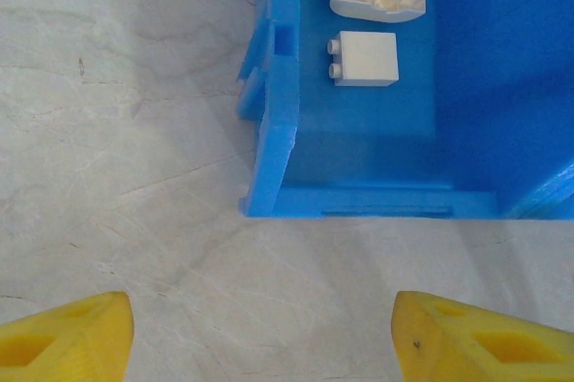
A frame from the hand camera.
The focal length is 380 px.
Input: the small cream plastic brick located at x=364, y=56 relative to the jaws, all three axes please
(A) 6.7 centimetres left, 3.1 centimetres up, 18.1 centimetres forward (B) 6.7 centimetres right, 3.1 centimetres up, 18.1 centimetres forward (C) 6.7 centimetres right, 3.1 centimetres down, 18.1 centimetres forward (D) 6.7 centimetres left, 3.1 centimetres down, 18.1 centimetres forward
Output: B
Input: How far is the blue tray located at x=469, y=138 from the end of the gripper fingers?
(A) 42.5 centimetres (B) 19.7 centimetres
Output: B
